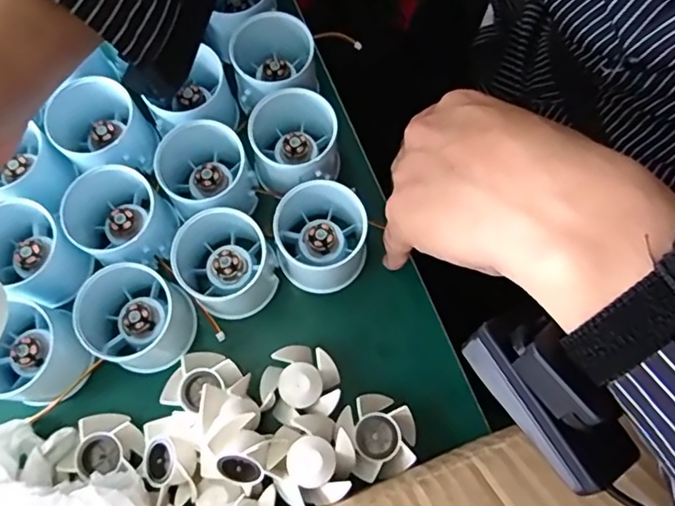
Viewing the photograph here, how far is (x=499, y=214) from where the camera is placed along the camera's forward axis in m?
0.219

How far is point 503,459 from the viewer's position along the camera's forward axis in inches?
10.34

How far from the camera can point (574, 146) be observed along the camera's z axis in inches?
8.63

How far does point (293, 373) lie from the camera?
1.048 feet

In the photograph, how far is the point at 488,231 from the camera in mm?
222

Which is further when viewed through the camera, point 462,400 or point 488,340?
point 462,400

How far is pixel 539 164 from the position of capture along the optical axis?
21.9cm

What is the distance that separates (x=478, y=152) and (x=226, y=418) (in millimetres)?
180

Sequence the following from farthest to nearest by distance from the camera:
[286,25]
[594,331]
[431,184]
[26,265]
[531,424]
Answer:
[286,25]
[26,265]
[431,184]
[531,424]
[594,331]

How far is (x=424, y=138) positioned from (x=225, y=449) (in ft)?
0.590

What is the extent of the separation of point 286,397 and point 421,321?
9.1 centimetres

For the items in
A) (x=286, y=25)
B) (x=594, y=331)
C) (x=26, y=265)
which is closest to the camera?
(x=594, y=331)

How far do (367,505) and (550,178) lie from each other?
0.537ft

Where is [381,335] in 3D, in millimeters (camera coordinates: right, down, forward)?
(26, 49, 341)

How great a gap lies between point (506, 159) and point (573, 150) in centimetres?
2.5

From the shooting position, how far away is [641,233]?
19.0 cm

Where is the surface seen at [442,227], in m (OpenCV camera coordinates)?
(0.045, -0.011, 0.245)

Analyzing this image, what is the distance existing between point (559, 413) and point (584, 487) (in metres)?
0.027

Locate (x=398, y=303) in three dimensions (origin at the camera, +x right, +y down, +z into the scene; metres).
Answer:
(0.037, 0.030, 0.345)

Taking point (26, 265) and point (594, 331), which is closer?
point (594, 331)

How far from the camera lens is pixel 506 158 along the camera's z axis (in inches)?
8.96

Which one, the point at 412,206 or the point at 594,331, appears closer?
the point at 594,331

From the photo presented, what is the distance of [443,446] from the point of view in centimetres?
32.5
